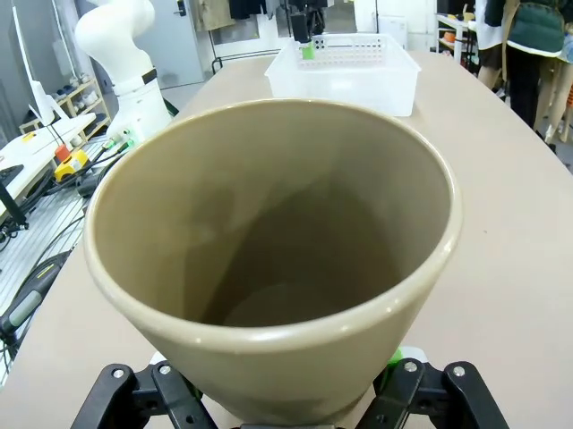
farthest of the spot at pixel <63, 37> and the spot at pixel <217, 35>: the spot at pixel <217, 35>
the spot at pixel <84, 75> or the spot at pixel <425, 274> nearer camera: the spot at pixel <425, 274>
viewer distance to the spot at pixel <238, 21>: 3.2 m
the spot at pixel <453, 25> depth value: 2.1 m
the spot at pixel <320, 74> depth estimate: 0.4 m
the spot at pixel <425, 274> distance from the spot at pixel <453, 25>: 2.9 m
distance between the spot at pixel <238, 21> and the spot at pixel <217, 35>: 0.3 m
